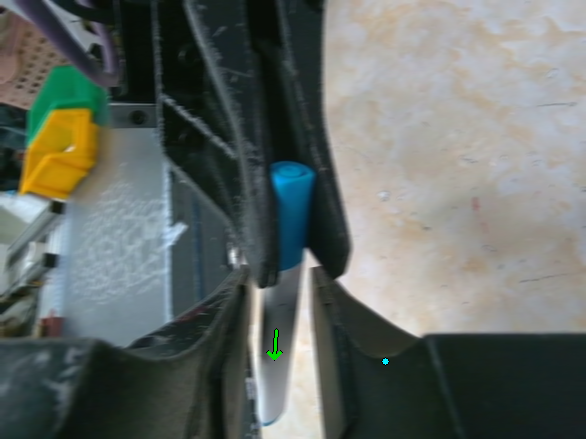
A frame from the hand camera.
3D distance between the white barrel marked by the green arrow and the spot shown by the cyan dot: 0.097 meters.
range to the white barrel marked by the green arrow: 0.132 meters.
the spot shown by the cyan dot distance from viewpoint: 0.043 meters.
